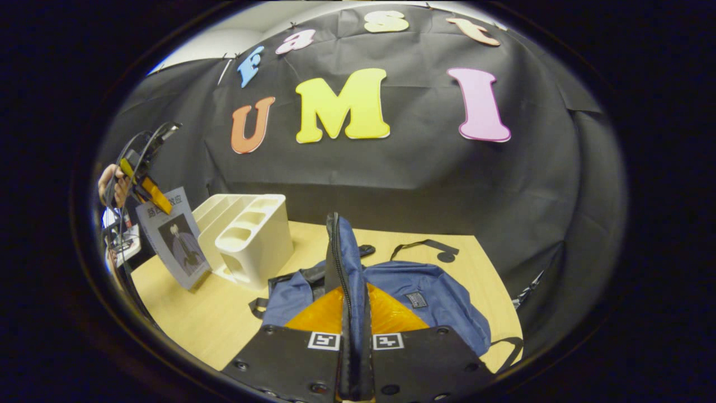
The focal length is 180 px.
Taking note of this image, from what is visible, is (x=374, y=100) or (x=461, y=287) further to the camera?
(x=374, y=100)

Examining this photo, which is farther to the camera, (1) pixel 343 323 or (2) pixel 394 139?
(2) pixel 394 139

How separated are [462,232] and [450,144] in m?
0.346

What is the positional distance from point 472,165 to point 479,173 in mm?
33

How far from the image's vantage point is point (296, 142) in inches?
24.33

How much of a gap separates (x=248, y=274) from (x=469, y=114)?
2.437ft

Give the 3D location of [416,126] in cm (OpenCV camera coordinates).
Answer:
(18.4, -30.6, 46.2)

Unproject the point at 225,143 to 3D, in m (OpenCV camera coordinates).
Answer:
(-0.709, -0.466, 0.748)

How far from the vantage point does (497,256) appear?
0.527m

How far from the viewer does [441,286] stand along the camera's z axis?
0.319 meters

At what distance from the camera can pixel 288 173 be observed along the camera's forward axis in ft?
2.194

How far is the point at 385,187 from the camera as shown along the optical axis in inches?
22.18

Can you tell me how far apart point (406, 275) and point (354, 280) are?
26.8 cm

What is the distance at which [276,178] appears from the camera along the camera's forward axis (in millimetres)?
697

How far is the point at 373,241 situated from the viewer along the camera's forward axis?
58.9 centimetres

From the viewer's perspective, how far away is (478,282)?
358 mm

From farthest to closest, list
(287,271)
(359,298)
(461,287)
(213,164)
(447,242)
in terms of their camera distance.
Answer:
(213,164)
(447,242)
(287,271)
(461,287)
(359,298)

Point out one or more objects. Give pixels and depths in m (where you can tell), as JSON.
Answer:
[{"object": "wooden table", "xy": [190, 313]}, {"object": "bookshelf", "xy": [246, 235]}, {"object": "blue schoolbag", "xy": [425, 296], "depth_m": 0.303}, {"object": "black strap", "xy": [439, 246], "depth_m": 0.535}]
